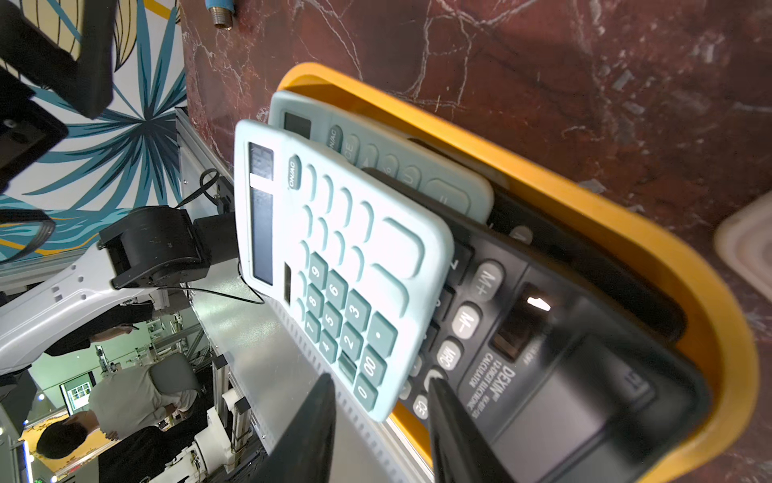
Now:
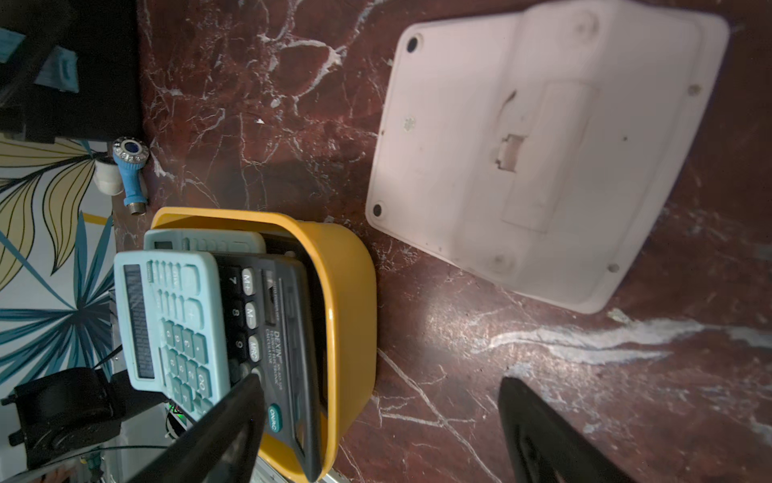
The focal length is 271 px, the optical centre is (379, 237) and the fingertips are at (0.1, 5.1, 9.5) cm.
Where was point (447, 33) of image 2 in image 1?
out of view
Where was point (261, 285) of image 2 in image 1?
[514, 301]
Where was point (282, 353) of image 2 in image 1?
[507, 397]
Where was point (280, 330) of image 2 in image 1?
[521, 375]
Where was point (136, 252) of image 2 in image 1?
[269, 130]
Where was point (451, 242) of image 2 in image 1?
out of view
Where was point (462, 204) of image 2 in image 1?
out of view
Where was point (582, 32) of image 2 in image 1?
out of view
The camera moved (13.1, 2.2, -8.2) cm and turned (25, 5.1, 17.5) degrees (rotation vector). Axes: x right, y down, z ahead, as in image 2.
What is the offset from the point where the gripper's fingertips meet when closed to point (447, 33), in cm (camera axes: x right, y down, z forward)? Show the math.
Same point in image 1: out of view, so can't triangulate
Depth by eye ≈ 14.2 cm
Right of the camera ≈ 3.6 cm
Down from the camera ≈ -10.0 cm
From the fingertips = (right, down, depth) - fingertips = (3.6, -10.0, 14.2) - (0.1, 5.1, 9.5) = (3.5, -15.1, 4.7) cm
Between the fingers? no
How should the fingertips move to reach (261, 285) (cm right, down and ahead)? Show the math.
Same point in image 1: (514, 301)
Lens distortion: small
Without the rotation = (514, 301) rotated by (-25, -5.1, -17.5) degrees = (541, 389)
Disparity in x = 541 - 261 = 280 px
Pixels from centre = 541 - 379 = 162 px
Depth = (focal length · move right - pixels from centre · move ahead) / disparity = (271 · 13.1 - 162 · (-8.2)) / 280 = (3550.1 - (-1328.4)) / 280 = 4878.5 / 280 = 17.4 cm
Right of the camera ≈ -7.6 cm
Down from the camera ≈ 2.8 cm
From the fingertips = (right, down, depth) - fingertips = (-7.6, 2.8, 17.4) - (0.1, 5.1, 9.5) = (-7.7, -2.3, 7.9) cm
Between the fingers? no
